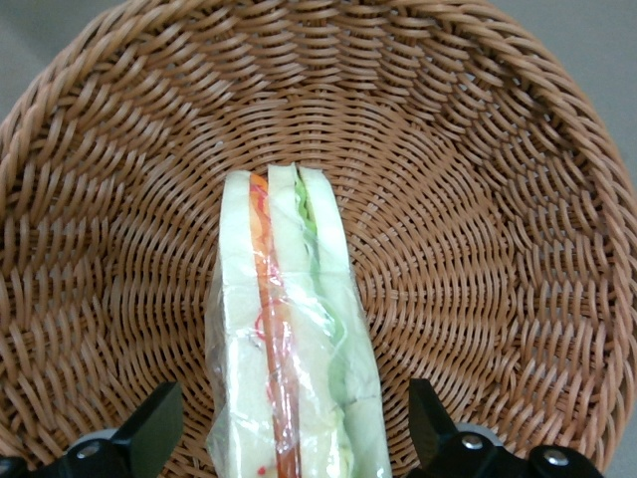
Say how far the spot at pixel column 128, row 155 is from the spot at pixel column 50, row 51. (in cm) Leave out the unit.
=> 7.9
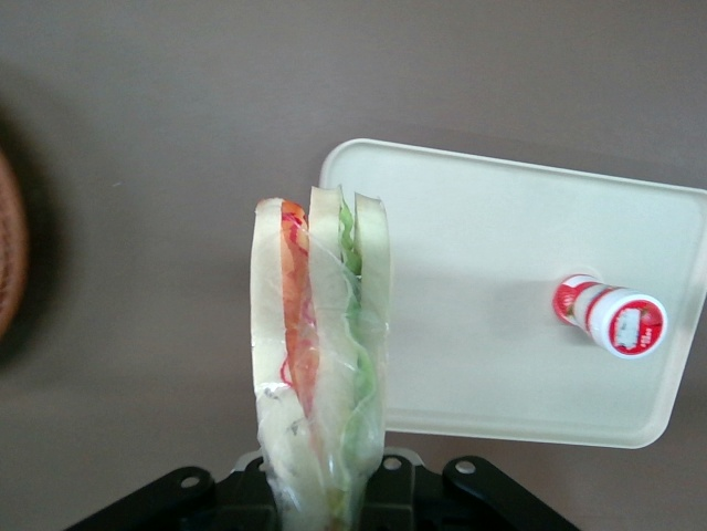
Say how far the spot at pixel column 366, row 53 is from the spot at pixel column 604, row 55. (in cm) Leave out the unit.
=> 20.7
